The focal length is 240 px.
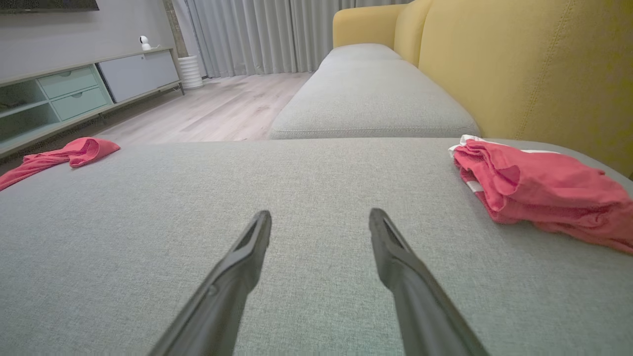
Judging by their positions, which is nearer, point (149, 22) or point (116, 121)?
point (116, 121)

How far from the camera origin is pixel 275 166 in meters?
0.353

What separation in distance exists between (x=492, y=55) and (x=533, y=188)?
0.569m

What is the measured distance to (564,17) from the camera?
38.9cm

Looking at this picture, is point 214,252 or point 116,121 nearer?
point 214,252

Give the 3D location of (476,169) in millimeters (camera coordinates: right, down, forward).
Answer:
(170, -30, 257)

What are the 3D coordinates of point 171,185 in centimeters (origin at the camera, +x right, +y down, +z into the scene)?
(-20.2, -1.7, 33.6)

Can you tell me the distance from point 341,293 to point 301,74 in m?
3.534

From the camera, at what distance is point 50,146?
168.2 cm

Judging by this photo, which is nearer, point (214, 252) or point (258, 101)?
point (214, 252)

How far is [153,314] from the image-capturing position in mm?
194

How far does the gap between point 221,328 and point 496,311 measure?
197 millimetres

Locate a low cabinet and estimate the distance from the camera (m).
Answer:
(74, 94), 1.668 m

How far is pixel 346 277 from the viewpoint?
202mm

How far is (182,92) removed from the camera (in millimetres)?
2762

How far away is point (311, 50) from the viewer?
329.8cm

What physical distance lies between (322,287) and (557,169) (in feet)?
0.868

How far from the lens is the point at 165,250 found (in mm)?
241
